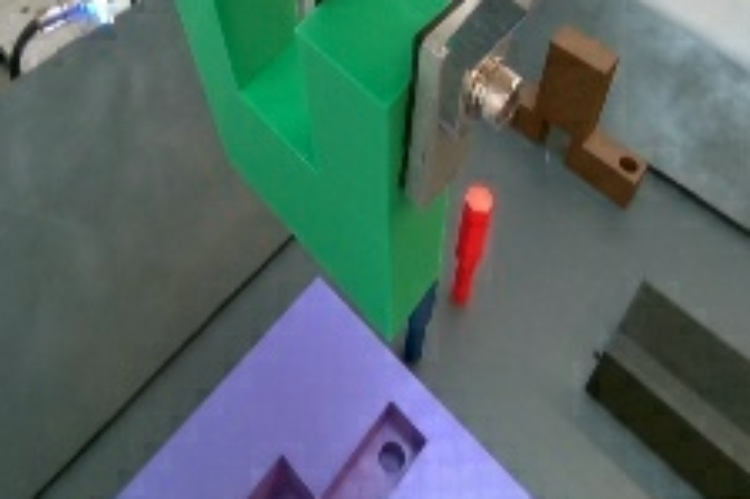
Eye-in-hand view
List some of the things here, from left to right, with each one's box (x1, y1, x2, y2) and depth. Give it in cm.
red peg: [452, 184, 492, 305]; 41.2 cm
brown plastic block: [512, 84, 549, 144]; 58.9 cm
brown plastic block: [536, 27, 619, 141]; 51.9 cm
brown plastic block: [566, 131, 646, 208]; 54.3 cm

